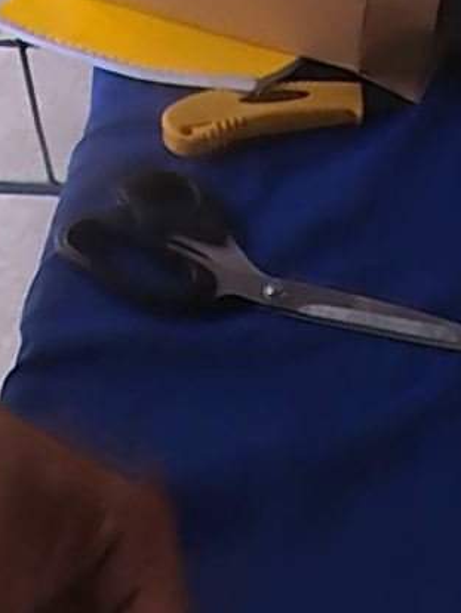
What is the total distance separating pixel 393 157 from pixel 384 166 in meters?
0.010

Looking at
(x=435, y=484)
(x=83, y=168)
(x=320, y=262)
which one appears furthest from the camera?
(x=83, y=168)

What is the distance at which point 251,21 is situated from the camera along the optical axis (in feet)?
1.772

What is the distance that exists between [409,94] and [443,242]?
0.114 meters

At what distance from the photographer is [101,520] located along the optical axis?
0.238 metres

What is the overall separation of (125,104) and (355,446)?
9.66 inches

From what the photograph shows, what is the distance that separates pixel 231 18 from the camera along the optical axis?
1.796 ft

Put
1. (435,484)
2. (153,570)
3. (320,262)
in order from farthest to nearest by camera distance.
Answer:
(320,262) → (435,484) → (153,570)

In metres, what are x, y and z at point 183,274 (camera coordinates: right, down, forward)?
(-0.024, -0.016, 0.441)

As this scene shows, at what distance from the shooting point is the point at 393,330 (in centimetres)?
43.2

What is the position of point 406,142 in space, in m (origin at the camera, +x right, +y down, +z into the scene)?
(0.104, -0.097, 0.517)

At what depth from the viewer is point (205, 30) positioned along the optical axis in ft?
1.807

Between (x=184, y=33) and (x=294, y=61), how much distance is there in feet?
0.255

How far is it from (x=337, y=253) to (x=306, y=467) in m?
0.109

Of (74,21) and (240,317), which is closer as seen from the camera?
(240,317)

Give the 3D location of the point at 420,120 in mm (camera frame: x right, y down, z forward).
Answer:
(115, -113, 528)

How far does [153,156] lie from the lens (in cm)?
49.2

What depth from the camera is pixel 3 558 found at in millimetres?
217

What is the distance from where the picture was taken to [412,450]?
16.43 inches

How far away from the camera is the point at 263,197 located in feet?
1.563

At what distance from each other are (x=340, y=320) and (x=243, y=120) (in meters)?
0.132

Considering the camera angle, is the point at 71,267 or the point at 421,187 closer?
the point at 71,267
